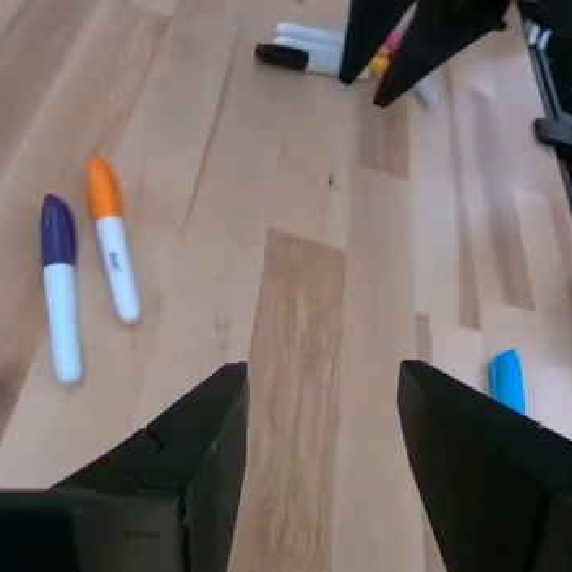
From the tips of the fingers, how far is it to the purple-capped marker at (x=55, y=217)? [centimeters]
I estimate 17.2 centimeters.

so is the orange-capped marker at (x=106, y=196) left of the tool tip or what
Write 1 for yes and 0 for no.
1

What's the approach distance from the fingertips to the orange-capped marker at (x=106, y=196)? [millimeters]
It's 151 millimeters.

